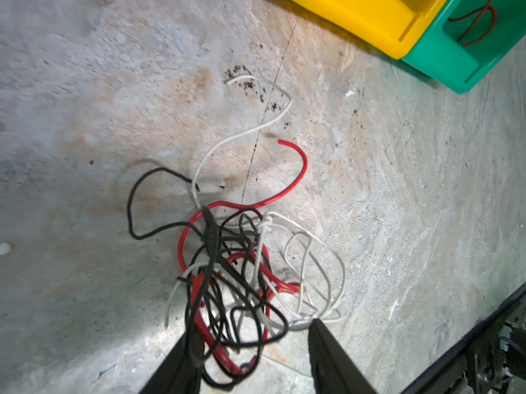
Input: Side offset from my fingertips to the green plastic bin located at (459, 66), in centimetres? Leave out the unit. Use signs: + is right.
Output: 20.5
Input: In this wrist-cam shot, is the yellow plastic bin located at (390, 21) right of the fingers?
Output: yes
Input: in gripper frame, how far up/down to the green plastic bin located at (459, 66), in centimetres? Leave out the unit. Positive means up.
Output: 9.9
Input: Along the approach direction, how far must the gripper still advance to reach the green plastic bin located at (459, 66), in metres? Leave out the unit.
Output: 0.191
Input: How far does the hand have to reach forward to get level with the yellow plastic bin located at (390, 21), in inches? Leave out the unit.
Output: 5.8
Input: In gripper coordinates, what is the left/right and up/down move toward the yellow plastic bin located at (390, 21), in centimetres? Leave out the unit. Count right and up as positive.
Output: [10.5, 12.6]
